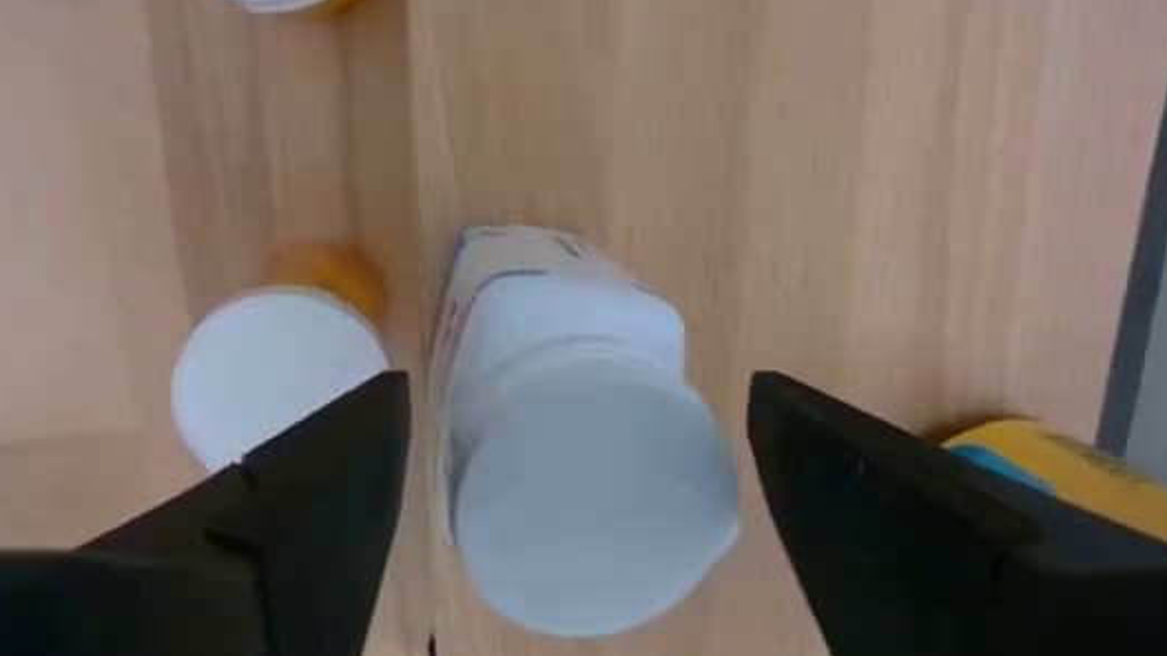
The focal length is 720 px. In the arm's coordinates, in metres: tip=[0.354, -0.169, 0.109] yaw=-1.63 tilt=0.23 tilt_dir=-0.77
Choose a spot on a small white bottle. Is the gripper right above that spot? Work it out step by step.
Small white bottle: at (585, 457)
Going straight down, the gripper lands at: (590, 397)
Error right in the image: about -0.005 m
Error up in the image: about -0.002 m
Image right, in the arm's axes = (cos(yaw), sin(yaw)) = (cos(-1.63), sin(-1.63)) = (-0.059, -0.998)
Image up, in the arm's axes = (-sin(yaw), cos(yaw)) = (0.998, -0.059)
Move = error right * image right + error up * image up = -0.005 * (-0.059, -0.998) + (-0.002) * (0.998, -0.059) = (-0.002, 0.005) m
Goal = tip + move = (0.354, -0.169) + (-0.002, 0.005) = (0.352, -0.164) m
Distance to move = sqrt((-0.002)^2 + 0.005^2) = 0.005 m
Lined up (within 0.02 m)? 0.005 < 0.02, so yes
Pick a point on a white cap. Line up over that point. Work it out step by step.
White cap: at (282, 351)
Going straight down, the gripper lands at: (590, 397)
Error right in the image: about -0.053 m
Error up in the image: about -0.004 m
Image right, in the arm's axes = (cos(yaw), sin(yaw)) = (cos(-1.63), sin(-1.63)) = (-0.059, -0.998)
Image up, in the arm's axes = (-sin(yaw), cos(yaw)) = (0.998, -0.059)
Move = error right * image right + error up * image up = -0.053 * (-0.059, -0.998) + (-0.004) * (0.998, -0.059) = (-0.001, 0.053) m
Goal = tip + move = (0.354, -0.169) + (-0.001, 0.053) = (0.353, -0.116) m
Distance to move = sqrt((-0.001)^2 + 0.053^2) = 0.053 m
Already lined up (within 0.02 m)? 0.053 >= 0.02, so no
